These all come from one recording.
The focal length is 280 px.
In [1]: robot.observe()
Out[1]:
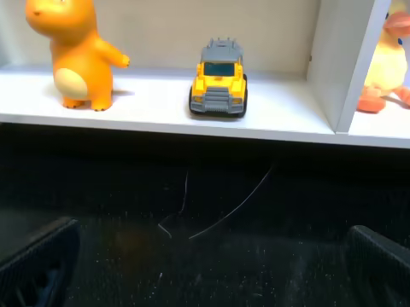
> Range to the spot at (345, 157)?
About 405 millimetres.
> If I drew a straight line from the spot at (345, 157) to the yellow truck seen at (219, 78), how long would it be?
About 236 millimetres.
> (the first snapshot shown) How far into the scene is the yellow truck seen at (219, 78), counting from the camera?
About 289 millimetres.
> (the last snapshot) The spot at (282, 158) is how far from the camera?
About 403 millimetres.
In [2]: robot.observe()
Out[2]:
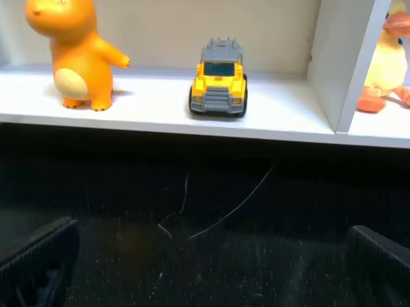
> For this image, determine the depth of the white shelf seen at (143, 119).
About 310 millimetres.
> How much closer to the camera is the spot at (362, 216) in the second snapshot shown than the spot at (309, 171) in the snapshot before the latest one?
69 millimetres.
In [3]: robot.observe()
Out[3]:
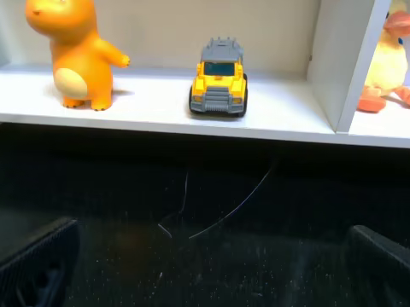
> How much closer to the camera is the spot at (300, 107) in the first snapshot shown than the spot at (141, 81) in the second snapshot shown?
78 millimetres.
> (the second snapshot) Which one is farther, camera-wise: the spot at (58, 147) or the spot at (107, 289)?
The spot at (58, 147).
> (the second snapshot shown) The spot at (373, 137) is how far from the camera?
About 284 millimetres.
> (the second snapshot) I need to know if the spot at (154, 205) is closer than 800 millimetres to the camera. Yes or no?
Yes.
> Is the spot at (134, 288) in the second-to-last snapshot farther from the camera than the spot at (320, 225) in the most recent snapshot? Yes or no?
No.
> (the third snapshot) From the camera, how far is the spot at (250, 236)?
About 286 millimetres.
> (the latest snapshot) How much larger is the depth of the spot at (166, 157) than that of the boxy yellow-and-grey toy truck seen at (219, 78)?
About 115 millimetres.
